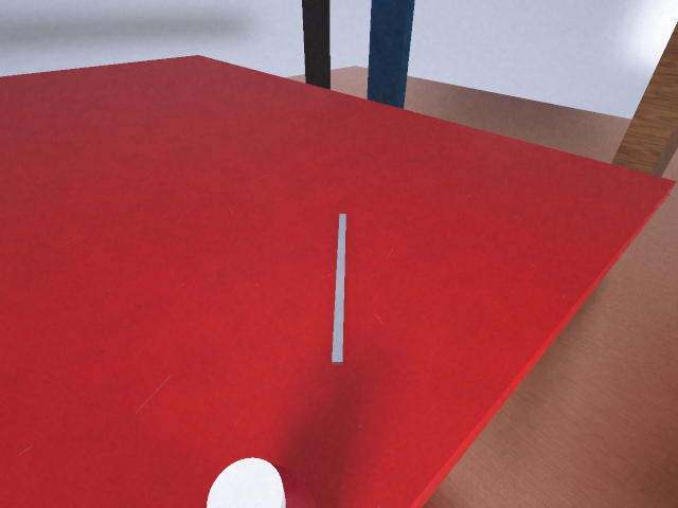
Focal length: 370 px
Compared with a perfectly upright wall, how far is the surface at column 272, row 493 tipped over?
90 deg
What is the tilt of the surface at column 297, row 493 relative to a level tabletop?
56 deg
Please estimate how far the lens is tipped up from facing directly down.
54 deg
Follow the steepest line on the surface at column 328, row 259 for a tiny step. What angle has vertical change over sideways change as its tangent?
0 deg
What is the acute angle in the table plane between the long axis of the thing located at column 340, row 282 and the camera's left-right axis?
88 deg
